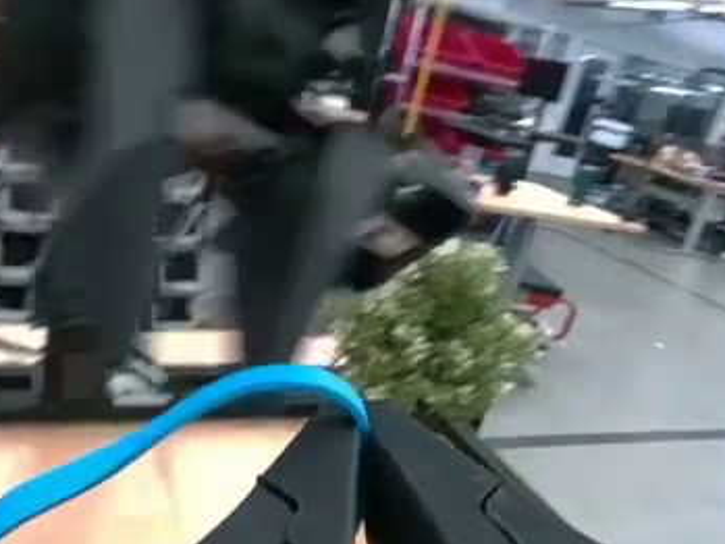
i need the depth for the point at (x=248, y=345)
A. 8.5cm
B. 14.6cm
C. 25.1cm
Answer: B
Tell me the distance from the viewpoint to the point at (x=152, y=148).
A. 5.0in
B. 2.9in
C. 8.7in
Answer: A
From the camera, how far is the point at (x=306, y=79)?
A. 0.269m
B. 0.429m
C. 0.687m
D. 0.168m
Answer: D
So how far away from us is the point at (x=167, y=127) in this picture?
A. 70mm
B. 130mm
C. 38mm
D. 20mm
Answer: B
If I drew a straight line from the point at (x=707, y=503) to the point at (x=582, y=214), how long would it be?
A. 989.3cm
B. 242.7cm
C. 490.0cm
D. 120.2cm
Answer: D
